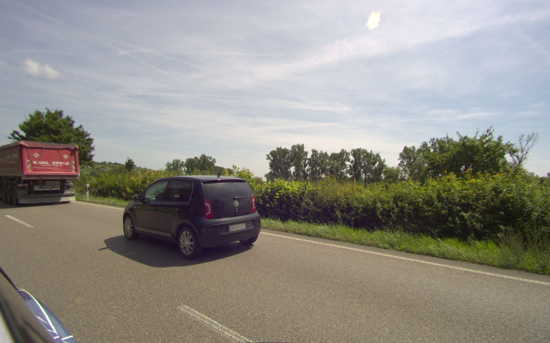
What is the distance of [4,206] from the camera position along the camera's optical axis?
1472cm

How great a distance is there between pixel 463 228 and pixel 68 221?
11583 mm

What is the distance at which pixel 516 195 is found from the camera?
6234 millimetres

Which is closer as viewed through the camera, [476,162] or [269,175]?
[269,175]

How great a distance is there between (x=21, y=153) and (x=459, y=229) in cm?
1748

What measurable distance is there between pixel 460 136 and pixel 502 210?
67.0 feet

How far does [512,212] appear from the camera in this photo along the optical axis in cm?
622

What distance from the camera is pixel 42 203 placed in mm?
13212

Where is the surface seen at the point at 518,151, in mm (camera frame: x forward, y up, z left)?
(22237, 1441, -19272)

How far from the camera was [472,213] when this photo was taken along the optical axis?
21.8ft

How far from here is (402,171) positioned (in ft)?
99.2

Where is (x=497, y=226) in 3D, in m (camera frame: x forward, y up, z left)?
(6.30, -1.20, -5.00)

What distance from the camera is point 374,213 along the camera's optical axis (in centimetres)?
833

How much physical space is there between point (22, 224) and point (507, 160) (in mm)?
30807

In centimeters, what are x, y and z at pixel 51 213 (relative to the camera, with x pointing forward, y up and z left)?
(1161, -171, 890)

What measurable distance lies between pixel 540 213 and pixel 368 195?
12.1 feet

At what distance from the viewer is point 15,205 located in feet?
45.9

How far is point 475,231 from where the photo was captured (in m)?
6.44

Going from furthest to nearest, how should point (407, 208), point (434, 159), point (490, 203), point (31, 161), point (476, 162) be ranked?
point (434, 159) → point (476, 162) → point (31, 161) → point (407, 208) → point (490, 203)

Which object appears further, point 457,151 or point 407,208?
point 457,151

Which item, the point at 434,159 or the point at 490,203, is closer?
the point at 490,203

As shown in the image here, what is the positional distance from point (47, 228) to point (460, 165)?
26885 mm

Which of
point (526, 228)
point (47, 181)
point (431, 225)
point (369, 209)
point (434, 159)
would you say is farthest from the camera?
point (434, 159)
